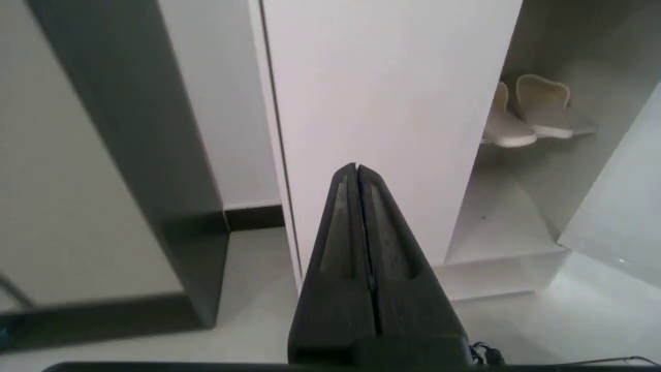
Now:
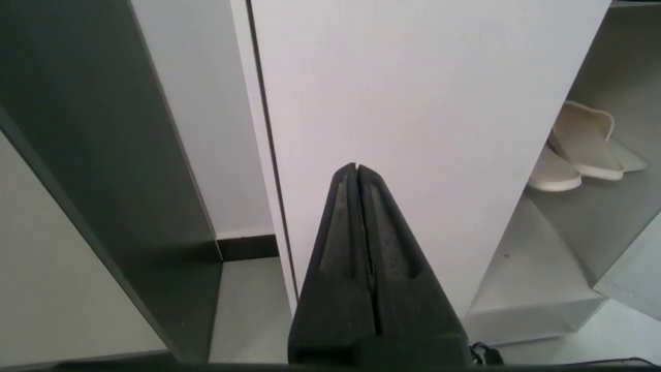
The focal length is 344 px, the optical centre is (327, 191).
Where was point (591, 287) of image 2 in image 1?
[555, 242]
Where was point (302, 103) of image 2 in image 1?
[299, 60]
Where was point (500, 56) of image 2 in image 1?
[450, 22]
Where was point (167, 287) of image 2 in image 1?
[185, 238]
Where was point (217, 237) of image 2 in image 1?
[224, 207]
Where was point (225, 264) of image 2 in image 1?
[232, 234]
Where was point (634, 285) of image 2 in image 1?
[591, 236]
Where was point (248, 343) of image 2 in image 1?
[254, 299]
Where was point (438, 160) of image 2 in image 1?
[408, 110]
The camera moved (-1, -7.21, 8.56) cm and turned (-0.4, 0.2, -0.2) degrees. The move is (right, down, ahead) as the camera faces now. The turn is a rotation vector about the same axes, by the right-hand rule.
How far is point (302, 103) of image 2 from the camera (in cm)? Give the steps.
Same point in image 1: (299, 60)
Lens distortion: small
Without the rotation = (299, 60) rotated by (0.4, -0.2, 0.2) degrees = (298, 57)
Disparity in y = 57 - 103 = -46 px
Pixels from centre = 57 - 191 = -134 px
Depth = (focal length * move down - pixels from centre * move ahead) / disparity = (344 * (-7.21) - (-134) * 8.56) / (-46) = (-2480.24 - (-1147.04)) / (-46) = -1333.2 / (-46) = 29.0 cm
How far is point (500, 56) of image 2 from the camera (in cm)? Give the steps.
Same point in image 1: (450, 22)
Lens distortion: small
Without the rotation = (450, 22) rotated by (0.4, -0.2, 0.2) degrees = (450, 20)
Disparity in x = 450 - 500 = -50 px
Pixels from centre = 450 - 327 = 123 px
Depth = (focal length * move right - pixels from centre * move ahead) / disparity = (344 * (-1) - 123 * 8.56) / (-50) = (-344 - 1052.88) / (-50) = -1396.88 / (-50) = 27.9 cm
